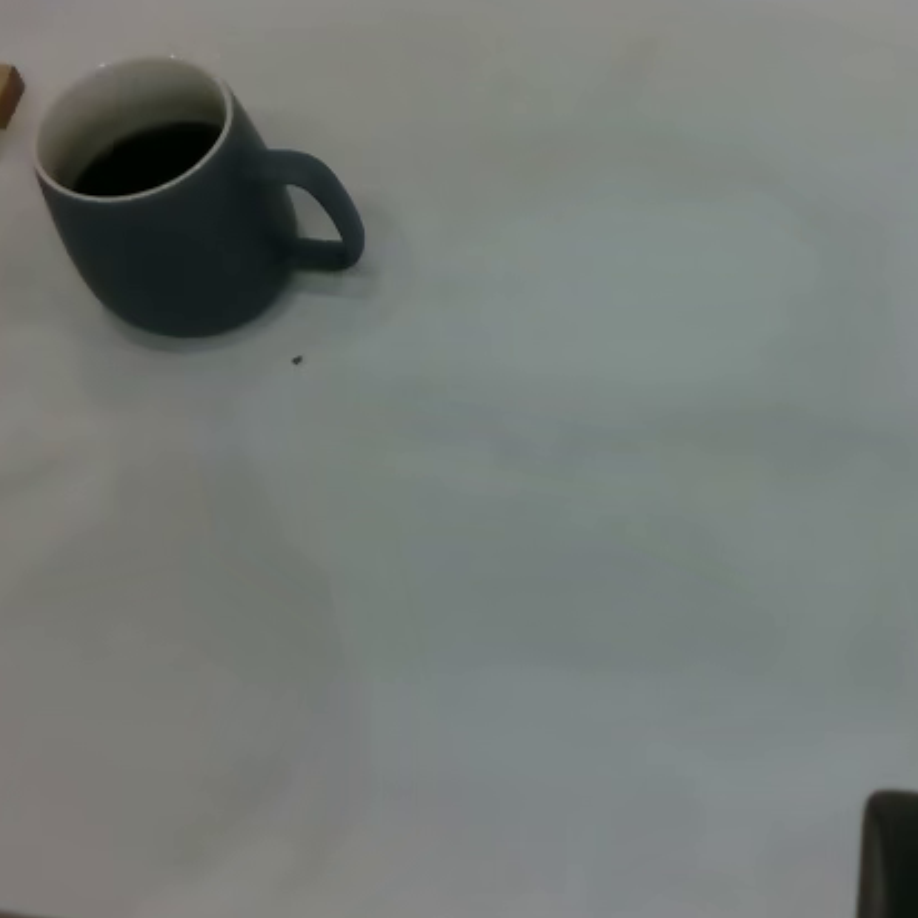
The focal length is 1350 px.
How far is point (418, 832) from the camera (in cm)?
49.1
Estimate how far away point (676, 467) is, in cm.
56.1
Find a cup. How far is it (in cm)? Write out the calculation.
Position in the image: (178, 227)
Edge pixels: (70, 252), (265, 146)
Apparent span = sqrt((265 - 70)**2 + (252 - 146)**2) = 222 px
Real span ~ 9.3 cm
Distance = focal length * real span / apparent span = 1350 * 9.3 / 222 = 56.6 cm
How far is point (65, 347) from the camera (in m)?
0.606
